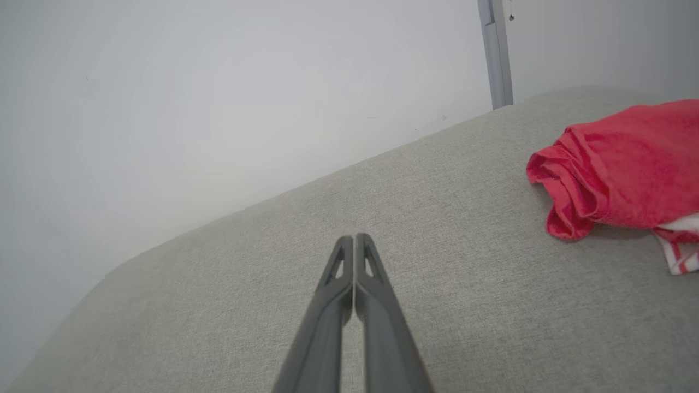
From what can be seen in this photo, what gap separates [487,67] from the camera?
542mm

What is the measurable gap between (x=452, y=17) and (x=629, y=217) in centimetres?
48.3

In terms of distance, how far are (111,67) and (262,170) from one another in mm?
349

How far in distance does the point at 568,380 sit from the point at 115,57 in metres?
0.767

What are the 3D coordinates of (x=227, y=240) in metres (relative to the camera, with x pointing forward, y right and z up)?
(0.417, -0.185, -0.069)

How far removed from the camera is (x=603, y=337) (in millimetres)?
148

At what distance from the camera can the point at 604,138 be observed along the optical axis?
0.218 metres

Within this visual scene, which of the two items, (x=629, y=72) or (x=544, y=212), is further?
(x=629, y=72)

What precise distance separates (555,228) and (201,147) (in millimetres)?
642

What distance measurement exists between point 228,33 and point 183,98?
16.1 centimetres

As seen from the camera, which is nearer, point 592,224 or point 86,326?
point 592,224

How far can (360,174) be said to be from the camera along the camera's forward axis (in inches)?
16.06

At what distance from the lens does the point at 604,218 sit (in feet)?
0.563

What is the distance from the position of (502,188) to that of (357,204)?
0.160 metres

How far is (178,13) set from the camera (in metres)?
0.477

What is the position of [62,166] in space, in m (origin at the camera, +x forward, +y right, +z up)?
(0.586, -0.644, 0.068)

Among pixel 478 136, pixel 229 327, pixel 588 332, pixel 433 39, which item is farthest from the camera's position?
pixel 433 39

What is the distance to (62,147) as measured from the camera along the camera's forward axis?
0.572 m

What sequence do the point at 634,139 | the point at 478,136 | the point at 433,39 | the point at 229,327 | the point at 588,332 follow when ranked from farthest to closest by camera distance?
1. the point at 433,39
2. the point at 478,136
3. the point at 229,327
4. the point at 634,139
5. the point at 588,332

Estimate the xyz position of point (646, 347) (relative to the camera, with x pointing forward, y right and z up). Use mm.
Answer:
(136, 160, -82)

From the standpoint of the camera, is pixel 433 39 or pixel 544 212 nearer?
pixel 544 212

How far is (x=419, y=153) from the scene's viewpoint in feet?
1.279

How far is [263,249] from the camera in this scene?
13.69 inches
